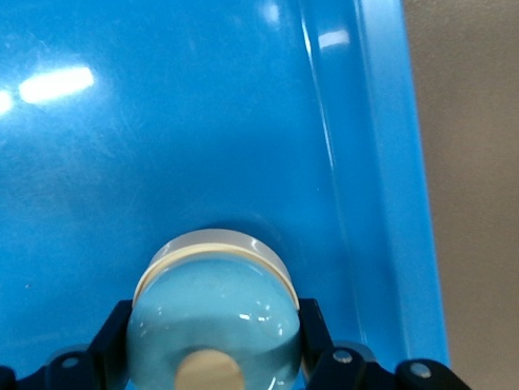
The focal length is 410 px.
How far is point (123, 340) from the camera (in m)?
0.134
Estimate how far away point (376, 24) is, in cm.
11.5
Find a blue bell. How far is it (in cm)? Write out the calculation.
Position in the image: (215, 325)
Endpoints: (128, 324), (299, 324)
Apparent span = 299 − 128 = 171 px
True span ≈ 5.3 cm
Distance = focal length × true span / apparent span = 410 × 5.3 / 171 = 12.7 cm
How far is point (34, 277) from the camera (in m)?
0.168
